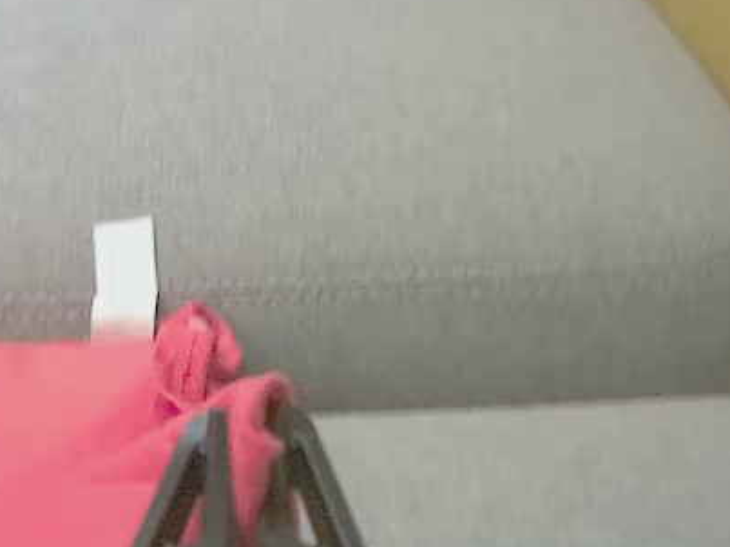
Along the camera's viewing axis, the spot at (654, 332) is 39.6 cm out.
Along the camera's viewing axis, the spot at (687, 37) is 59.4 cm out.
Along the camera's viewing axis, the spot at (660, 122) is 45.0 cm out.
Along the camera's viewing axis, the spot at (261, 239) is 37.6 cm out.
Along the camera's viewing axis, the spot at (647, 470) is 25.4 cm out.
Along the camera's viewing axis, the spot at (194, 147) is 40.8 cm out.
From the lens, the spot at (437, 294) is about 37.8 cm away.
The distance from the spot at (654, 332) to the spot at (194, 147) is 21.5 cm.
